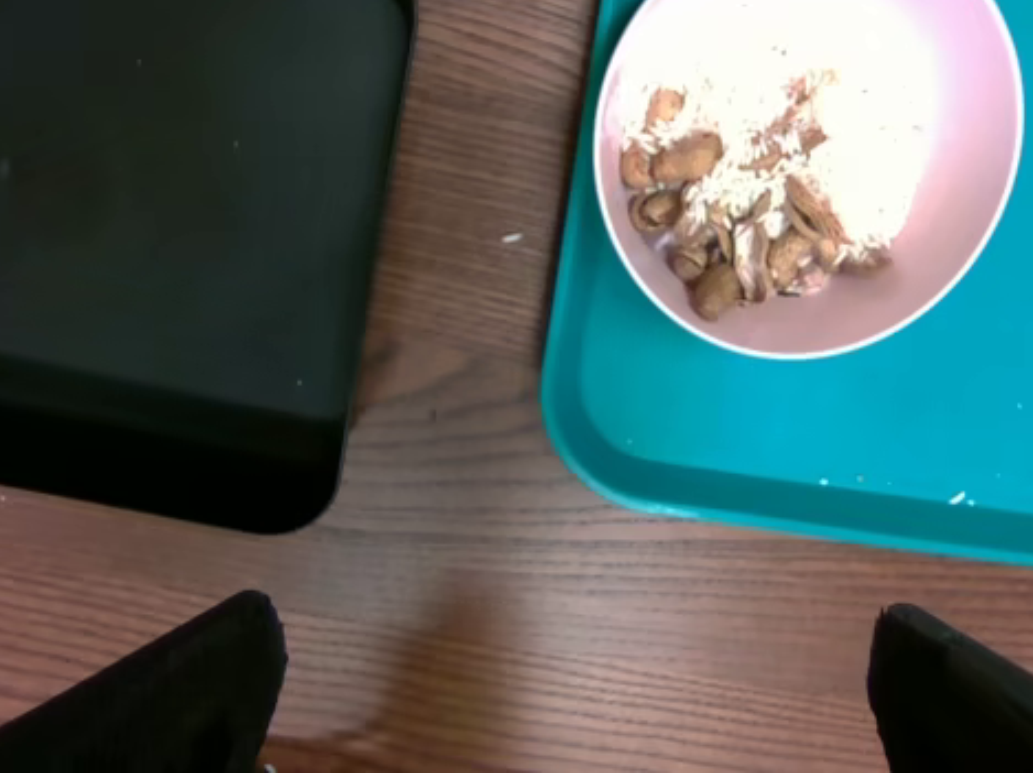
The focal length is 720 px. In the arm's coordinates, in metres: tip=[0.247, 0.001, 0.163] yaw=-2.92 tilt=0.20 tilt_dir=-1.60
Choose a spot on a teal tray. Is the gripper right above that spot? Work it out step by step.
Teal tray: at (1001, 408)
Spot straight below the gripper: (553, 358)
Offset right in the image ≈ 0.171 m
Offset up in the image ≈ -0.022 m
Image right, in the arm's axes = (cos(yaw), sin(yaw)) = (cos(-2.92), sin(-2.92)) = (-0.976, -0.220)
Image up, in the arm's axes = (-sin(yaw), cos(yaw)) = (0.220, -0.976)
Move = offset right · image right + offset up · image up = 0.171 · (-0.976, -0.220) + (-0.022) · (0.220, -0.976) = (-0.172, -0.016) m
Goal = tip + move = (0.247, 0.001) + (-0.172, -0.016) = (0.075, -0.015) m
Distance to move = √((-0.172)² + (-0.016)²) = 0.173 m
Lined up (within 0.02 m)? 0.173 ≥ 0.02, so no
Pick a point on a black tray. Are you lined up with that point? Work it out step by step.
Black tray: at (133, 126)
Spot straight below the gripper: (553, 358)
Offset right in the image ≈ -0.137 m
Offset up in the image ≈ 0.075 m
Image right, in the arm's axes = (cos(yaw), sin(yaw)) = (cos(-2.92), sin(-2.92)) = (-0.976, -0.220)
Image up, in the arm's axes = (-sin(yaw), cos(yaw)) = (0.220, -0.976)
Move = offset right · image right + offset up · image up = -0.137 · (-0.976, -0.220) + 0.075 · (0.220, -0.976) = (0.150, -0.043) m
Goal = tip + move = (0.247, 0.001) + (0.150, -0.043) = (0.397, -0.042) m
Distance to move = √(0.150² + (-0.043)²) = 0.156 m
Lined up (within 0.02 m)? 0.156 ≥ 0.02, so no
